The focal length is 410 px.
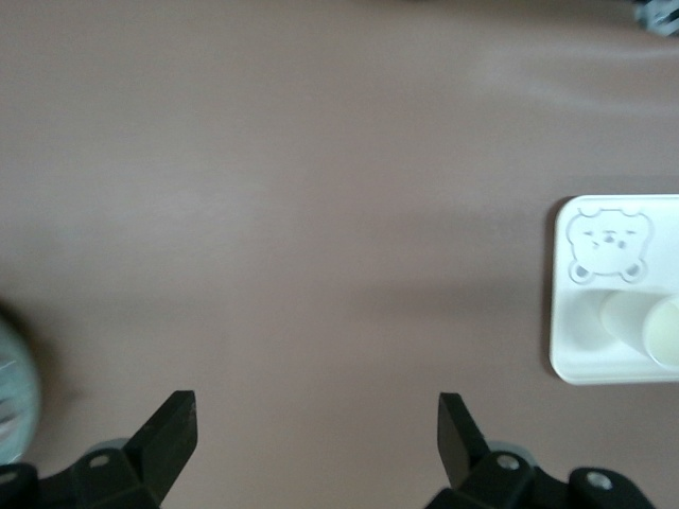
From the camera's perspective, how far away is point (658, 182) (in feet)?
1.560

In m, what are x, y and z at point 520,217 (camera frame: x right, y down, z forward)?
(0.206, -0.048, 0.475)

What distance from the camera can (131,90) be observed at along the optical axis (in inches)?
17.53

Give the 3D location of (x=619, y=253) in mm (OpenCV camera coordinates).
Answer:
(325, -6, 479)

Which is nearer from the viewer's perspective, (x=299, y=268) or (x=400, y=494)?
(x=299, y=268)

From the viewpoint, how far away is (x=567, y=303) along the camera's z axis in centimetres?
48.4

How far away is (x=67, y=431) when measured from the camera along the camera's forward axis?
1.583 feet

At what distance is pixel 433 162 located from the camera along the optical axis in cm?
46.5

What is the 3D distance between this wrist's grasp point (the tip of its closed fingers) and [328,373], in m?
0.330

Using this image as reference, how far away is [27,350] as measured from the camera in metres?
0.471

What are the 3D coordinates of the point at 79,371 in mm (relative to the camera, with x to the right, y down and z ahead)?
(-308, 132, 476)

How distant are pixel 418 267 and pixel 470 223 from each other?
0.079 metres

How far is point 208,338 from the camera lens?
477mm

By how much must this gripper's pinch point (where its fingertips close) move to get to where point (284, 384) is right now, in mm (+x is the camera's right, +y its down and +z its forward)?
(-58, 86, 321)

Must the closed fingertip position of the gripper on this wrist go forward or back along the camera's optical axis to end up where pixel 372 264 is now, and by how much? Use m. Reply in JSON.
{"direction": "forward", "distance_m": 0.310}

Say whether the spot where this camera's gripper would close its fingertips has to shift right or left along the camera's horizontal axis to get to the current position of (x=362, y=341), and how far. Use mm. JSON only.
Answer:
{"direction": "right", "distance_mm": 33}

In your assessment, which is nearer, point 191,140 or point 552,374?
point 191,140

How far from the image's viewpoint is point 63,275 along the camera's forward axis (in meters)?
0.464

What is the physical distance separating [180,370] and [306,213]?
0.772ft

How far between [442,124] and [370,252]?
0.543 feet

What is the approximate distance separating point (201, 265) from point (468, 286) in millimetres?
310

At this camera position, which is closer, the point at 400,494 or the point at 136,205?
the point at 136,205

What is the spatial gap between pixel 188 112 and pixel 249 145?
0.076m

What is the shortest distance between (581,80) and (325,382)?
45.5 cm

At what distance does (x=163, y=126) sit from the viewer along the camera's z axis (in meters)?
0.450
